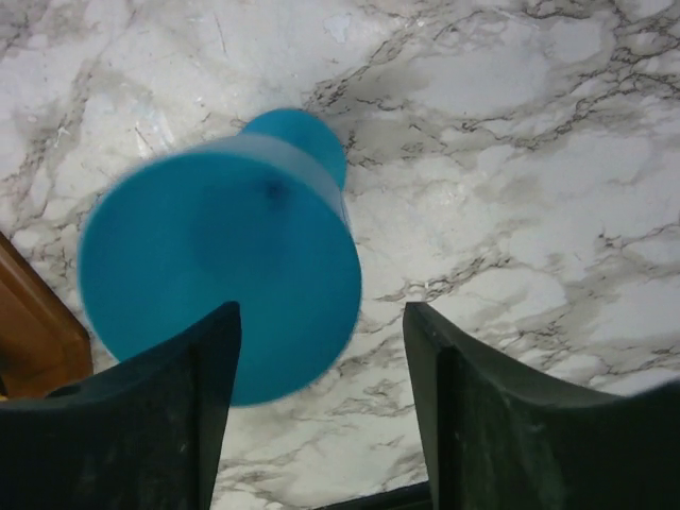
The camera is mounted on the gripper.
**Question:** What is the distance between the camera and the spot at pixel [530, 374] in inches? Just the number.
**Answer:** 3.3

**Question:** What is the distance between the camera and the spot at pixel [107, 486] in inches? Just the number.
**Answer:** 2.6

**Question:** What is the distance between the camera and the spot at pixel [48, 143] in inches? Just the number.
**Answer:** 10.7

**Question:** What is the distance between the camera and the spot at pixel [349, 490] in inches? Just the number.
**Answer:** 15.9

**Question:** What is the distance between the camera and the spot at pixel [516, 65] in inches? Just the number.
**Answer:** 9.7

**Question:** What is the distance between the camera and the spot at pixel [241, 81] in inches? Just the number.
**Answer:** 10.0

**Question:** Give me the depth of the spot at pixel [428, 248]. Use inches. Just the number.
**Answer:** 11.7

